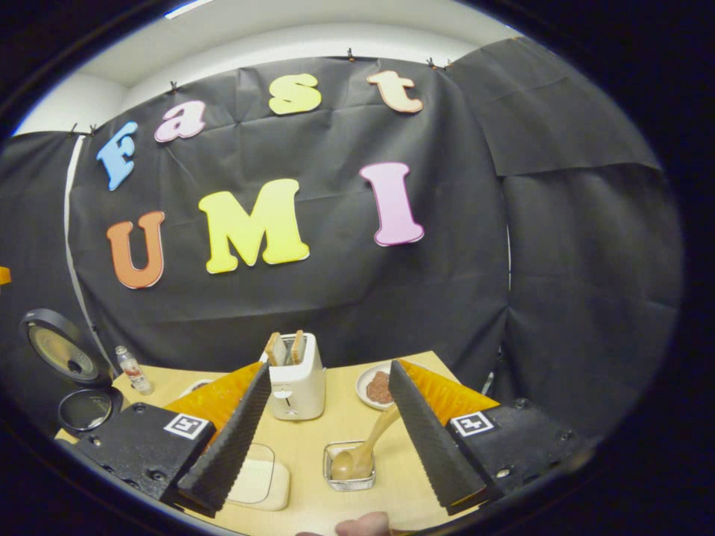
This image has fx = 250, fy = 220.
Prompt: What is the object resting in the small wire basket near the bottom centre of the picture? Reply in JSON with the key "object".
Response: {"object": "wooden spoon"}

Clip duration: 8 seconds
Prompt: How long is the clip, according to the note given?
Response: The clip is 8 seconds long.

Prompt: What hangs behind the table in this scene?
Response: A black cloth with large colourful letters on it hangs behind the table.

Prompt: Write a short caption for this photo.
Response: Gripper over a table with kitchen items

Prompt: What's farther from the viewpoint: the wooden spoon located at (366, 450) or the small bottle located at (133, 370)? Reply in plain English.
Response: The small bottle is more distant.

